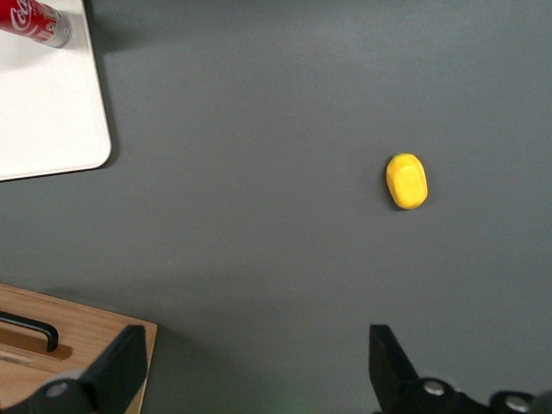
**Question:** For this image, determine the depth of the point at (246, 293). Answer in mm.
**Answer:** 616 millimetres

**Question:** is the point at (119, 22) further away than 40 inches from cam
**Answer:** nope

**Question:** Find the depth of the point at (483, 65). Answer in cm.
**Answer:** 53.8 centimetres

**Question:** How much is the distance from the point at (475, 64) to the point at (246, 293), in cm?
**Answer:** 48.8 centimetres

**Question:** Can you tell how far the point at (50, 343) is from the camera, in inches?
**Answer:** 19.5 inches

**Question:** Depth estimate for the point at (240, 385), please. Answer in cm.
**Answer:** 64.8 centimetres

